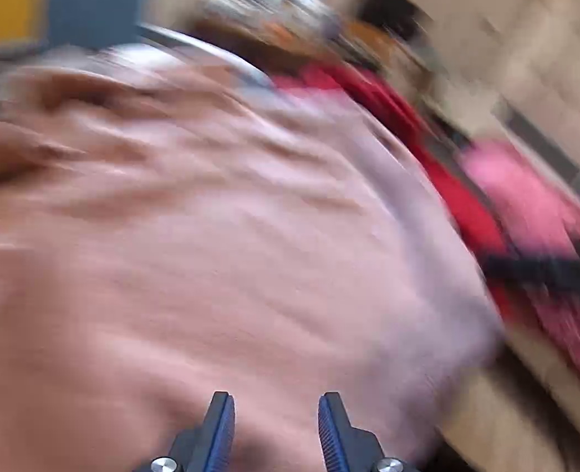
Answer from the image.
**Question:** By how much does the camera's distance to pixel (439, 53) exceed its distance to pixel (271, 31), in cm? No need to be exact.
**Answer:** Around 115 cm deeper.

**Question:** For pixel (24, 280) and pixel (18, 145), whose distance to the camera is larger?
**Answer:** Pixel (18, 145) is farther.

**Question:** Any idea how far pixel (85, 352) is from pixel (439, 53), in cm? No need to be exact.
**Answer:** Approximately 317 cm.

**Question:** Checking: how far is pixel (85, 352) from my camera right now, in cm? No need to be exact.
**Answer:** That's 15 cm.

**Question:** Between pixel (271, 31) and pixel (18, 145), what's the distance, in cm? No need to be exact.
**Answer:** Around 134 cm, point to point.

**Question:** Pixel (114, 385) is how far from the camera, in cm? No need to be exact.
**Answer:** Approximately 14 cm.

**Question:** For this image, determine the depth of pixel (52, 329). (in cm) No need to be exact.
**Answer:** Close to 15 cm.

